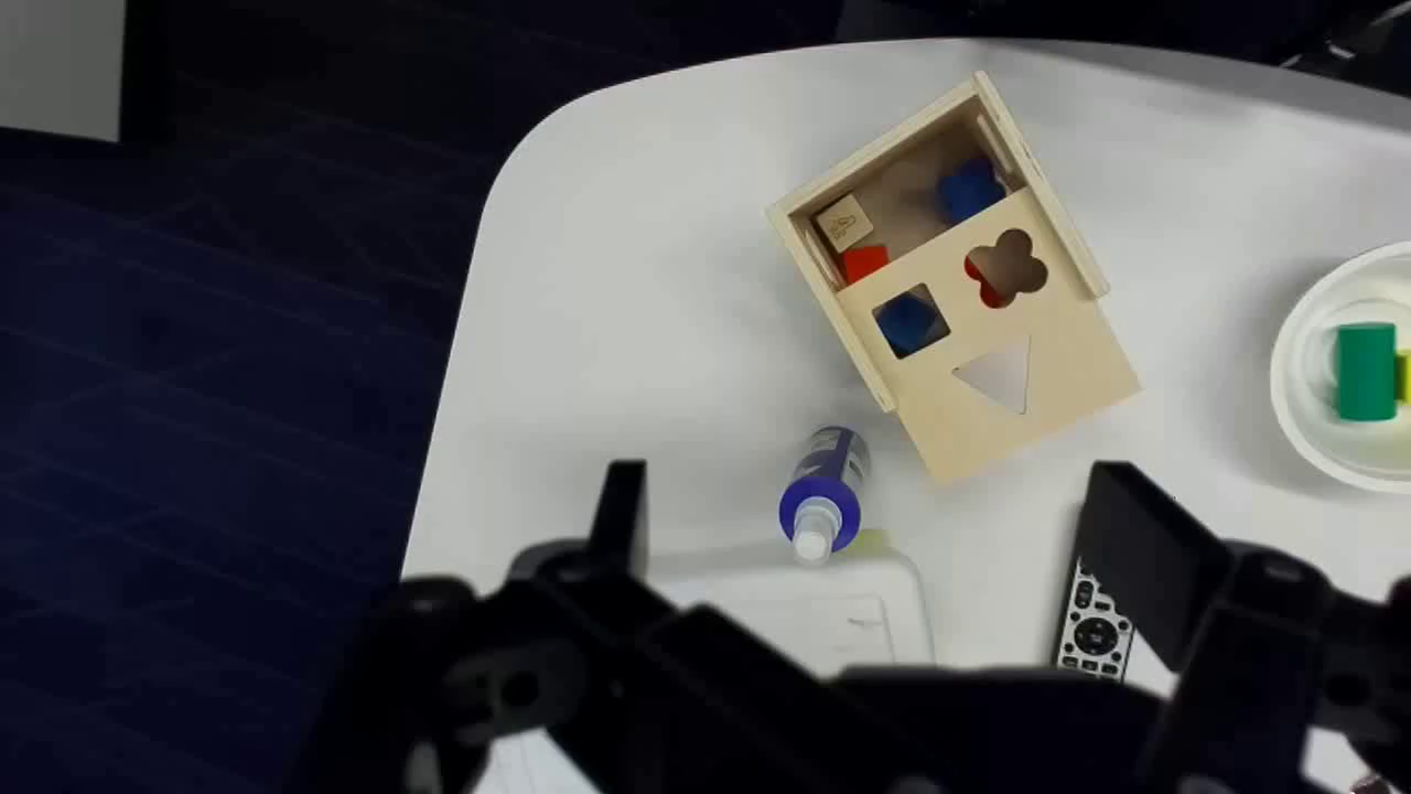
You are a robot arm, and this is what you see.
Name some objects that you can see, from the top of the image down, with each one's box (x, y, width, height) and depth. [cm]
wooden shape sorter box: [768, 73, 371, 409], 58.6 cm
blue block: [936, 158, 68, 67], 55.1 cm
white bowl: [1270, 242, 141, 251], 51.5 cm
red block: [842, 246, 48, 39], 57.9 cm
blue block: [875, 293, 64, 65], 53.0 cm
green block: [1336, 323, 61, 98], 51.5 cm
blue glue bottle: [779, 426, 91, 139], 48.4 cm
white plastic container: [476, 541, 459, 253], 52.0 cm

